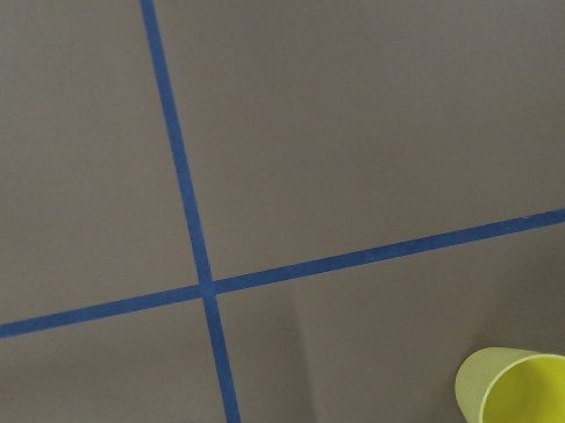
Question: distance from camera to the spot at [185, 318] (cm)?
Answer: ~39.5 cm.

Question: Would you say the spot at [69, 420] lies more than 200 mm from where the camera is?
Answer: Yes.

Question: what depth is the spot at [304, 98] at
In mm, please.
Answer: ~404 mm.

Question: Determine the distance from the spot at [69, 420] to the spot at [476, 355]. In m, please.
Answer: ~0.295 m.

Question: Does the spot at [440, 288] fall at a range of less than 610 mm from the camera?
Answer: Yes.

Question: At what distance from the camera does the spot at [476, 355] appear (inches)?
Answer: ~15.1 in.

